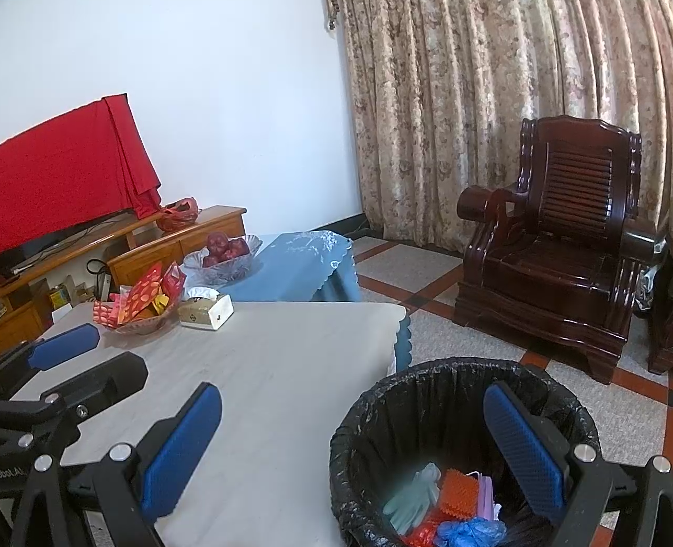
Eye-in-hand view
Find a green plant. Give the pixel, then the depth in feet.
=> Green plant not visible
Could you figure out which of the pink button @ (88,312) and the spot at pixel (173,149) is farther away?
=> No pink button visible
Where in the image do you see the pale green glove, and how far from the camera (in feet)?
=> (413,490), 1.3 ft
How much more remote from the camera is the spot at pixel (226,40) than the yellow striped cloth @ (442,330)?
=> Not in the image
Point to the blue crumpled bag.
=> (467,536)
